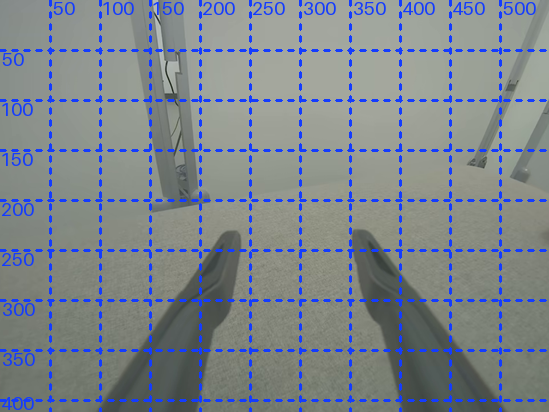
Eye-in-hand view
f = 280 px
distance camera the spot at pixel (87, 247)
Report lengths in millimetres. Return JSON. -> {"estimate_mm": 261}
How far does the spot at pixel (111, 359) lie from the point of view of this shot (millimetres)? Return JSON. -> {"estimate_mm": 165}
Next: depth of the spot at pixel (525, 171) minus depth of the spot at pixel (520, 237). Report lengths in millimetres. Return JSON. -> {"estimate_mm": 507}
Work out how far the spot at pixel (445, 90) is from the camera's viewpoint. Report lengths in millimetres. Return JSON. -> {"estimate_mm": 700}
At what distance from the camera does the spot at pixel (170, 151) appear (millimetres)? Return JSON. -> {"estimate_mm": 541}
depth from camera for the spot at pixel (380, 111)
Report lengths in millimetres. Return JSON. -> {"estimate_mm": 664}
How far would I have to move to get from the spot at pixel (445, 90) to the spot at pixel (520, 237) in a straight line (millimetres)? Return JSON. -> {"estimate_mm": 572}
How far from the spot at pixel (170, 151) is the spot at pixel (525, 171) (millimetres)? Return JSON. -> {"estimate_mm": 1001}
